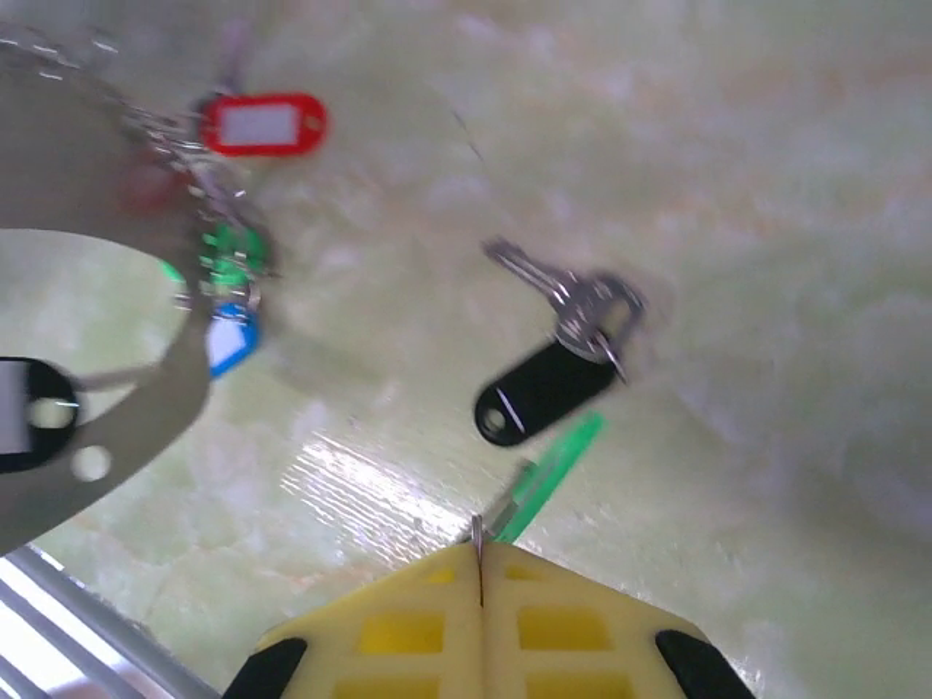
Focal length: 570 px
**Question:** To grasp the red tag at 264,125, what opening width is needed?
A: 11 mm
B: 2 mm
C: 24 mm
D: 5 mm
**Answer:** C

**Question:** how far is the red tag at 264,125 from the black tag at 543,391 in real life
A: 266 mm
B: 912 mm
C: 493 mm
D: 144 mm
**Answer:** D

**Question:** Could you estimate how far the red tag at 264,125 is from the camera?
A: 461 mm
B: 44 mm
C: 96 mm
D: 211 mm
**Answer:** D

